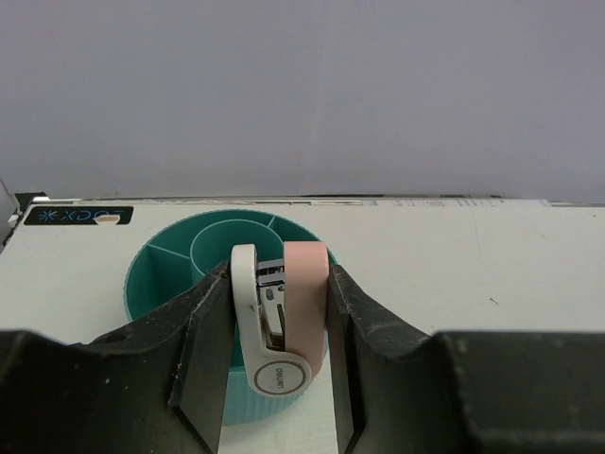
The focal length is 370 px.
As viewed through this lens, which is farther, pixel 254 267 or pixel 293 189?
pixel 293 189

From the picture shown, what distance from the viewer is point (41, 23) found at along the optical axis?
34.5 centimetres

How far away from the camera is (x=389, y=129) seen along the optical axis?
49.5 centimetres

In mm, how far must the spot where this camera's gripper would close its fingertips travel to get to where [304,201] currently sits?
378

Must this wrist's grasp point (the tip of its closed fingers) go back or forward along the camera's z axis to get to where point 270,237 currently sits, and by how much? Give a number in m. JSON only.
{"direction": "forward", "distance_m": 0.111}

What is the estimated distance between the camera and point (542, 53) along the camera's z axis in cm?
44.6

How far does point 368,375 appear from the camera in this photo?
0.217 ft

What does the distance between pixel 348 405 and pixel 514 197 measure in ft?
2.08

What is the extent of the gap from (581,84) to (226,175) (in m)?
0.48

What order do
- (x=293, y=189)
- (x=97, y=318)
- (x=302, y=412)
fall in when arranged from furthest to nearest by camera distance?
(x=293, y=189) → (x=97, y=318) → (x=302, y=412)

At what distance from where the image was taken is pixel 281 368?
144 mm

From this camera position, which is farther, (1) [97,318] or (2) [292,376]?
(1) [97,318]

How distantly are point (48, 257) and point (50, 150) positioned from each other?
0.14 meters

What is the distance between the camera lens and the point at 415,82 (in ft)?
1.49

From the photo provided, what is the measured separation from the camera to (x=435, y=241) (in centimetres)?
46.6

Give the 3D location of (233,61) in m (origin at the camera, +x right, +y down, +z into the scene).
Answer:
(-0.067, -0.183, 0.400)

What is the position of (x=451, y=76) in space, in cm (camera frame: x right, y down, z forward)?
(19.2, -19.0, 45.3)

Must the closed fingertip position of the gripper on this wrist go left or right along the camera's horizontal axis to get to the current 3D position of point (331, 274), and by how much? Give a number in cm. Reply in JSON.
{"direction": "right", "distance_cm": 1.8}

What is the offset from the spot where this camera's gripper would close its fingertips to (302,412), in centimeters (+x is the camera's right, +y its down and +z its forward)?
(1.1, 12.4, 13.6)

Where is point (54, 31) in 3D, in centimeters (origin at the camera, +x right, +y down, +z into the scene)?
(-23.1, -19.0, 35.2)

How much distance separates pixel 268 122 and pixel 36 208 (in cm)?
28.9

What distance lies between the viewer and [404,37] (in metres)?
0.41

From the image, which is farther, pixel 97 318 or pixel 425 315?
pixel 425 315

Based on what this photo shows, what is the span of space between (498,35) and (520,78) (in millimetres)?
72

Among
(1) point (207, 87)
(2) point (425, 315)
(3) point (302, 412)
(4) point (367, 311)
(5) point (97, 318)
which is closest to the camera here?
(4) point (367, 311)

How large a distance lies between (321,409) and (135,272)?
174mm

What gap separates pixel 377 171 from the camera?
0.54 metres
